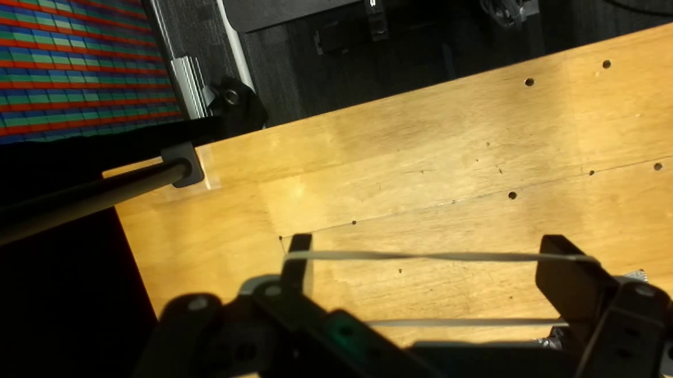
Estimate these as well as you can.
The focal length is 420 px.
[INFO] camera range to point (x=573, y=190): 505 millimeters
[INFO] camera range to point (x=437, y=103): 523 millimeters
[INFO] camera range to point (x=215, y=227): 612 millimeters
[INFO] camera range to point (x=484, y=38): 1396 millimeters
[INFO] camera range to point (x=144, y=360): 90 millimeters
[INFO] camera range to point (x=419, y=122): 530 millimeters
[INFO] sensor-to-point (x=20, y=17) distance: 922 millimeters
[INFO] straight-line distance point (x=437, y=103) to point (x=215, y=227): 351 millimeters
